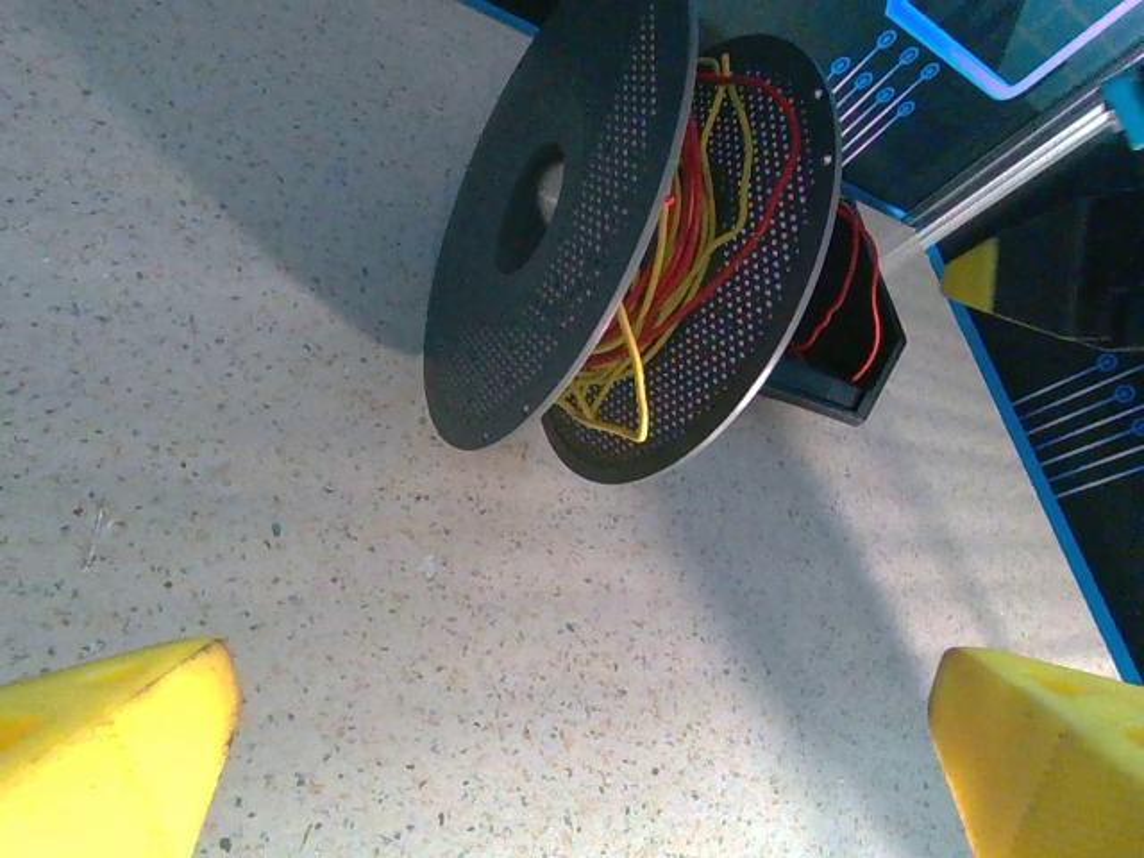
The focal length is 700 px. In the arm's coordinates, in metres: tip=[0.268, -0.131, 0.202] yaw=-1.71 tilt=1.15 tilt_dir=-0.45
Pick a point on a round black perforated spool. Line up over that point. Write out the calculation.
Round black perforated spool: at (721, 356)
Spot straight below the gripper: (254, 793)
Gap right in the image ≈ 0.094 m
Gap up in the image ≈ 0.134 m
Image right, in the arm's axes = (cos(yaw), sin(yaw)) = (cos(-1.71), sin(-1.71)) = (-0.139, -0.990)
Image up, in the arm's axes = (-sin(yaw), cos(yaw)) = (0.990, -0.139)
Move = gap right × image right + gap up × image up = 0.094 × (-0.139, -0.990) + 0.134 × (0.990, -0.139) = (0.120, -0.112) m
Target = tip + move = (0.268, -0.131) + (0.120, -0.112) = (0.388, -0.243) m
Distance to move = √(0.120² + (-0.112)²) = 0.164 m
Lined up before the move (within 0.02 m)? 0.164 ≥ 0.02, so no
